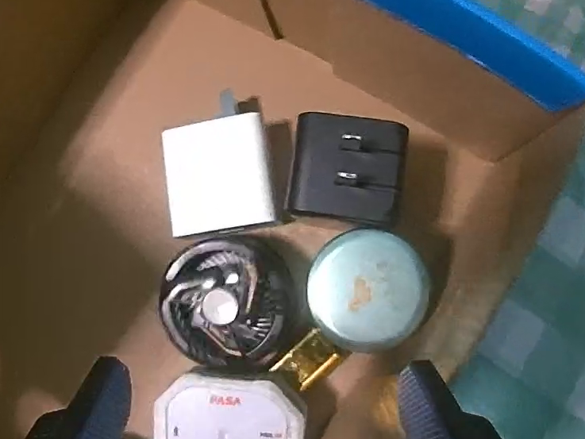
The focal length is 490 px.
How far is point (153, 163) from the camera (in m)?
0.25
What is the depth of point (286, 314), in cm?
21.1
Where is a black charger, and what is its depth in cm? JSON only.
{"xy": [347, 167], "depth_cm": 16.5}
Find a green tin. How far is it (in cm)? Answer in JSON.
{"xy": [367, 290], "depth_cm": 16.4}
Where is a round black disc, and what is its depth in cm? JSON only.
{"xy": [224, 313], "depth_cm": 20.7}
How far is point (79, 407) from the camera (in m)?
0.09
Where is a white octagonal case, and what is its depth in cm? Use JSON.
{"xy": [232, 429], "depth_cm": 20.1}
